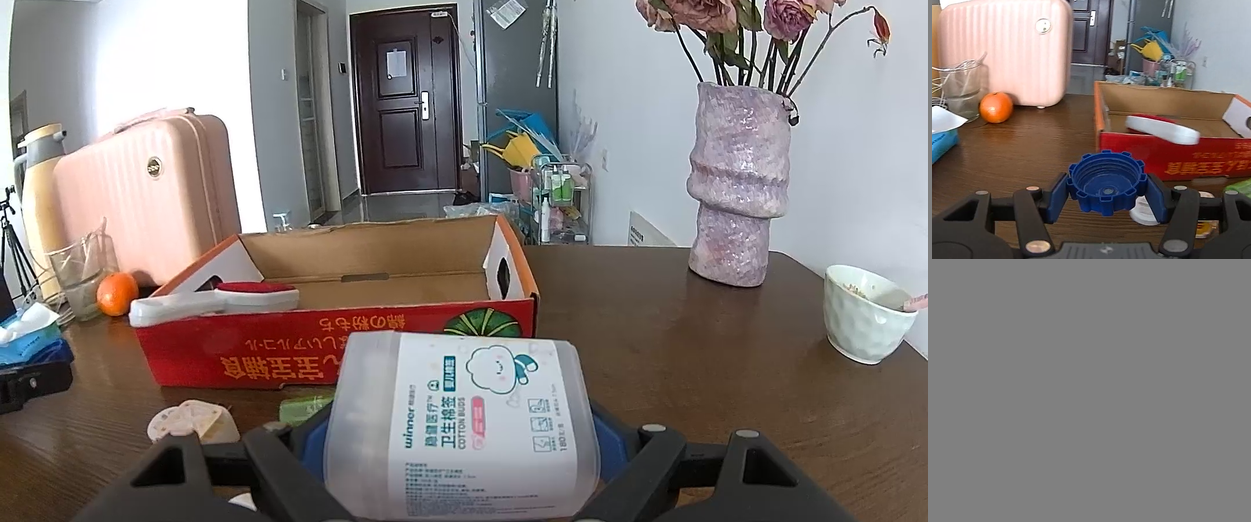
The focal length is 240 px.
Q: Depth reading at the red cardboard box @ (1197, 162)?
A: About 280 millimeters
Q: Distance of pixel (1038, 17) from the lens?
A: About 400 millimeters
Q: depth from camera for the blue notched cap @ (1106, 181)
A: About 149 millimeters
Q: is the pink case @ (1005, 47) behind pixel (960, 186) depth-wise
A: Yes
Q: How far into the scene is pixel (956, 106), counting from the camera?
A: About 403 millimeters
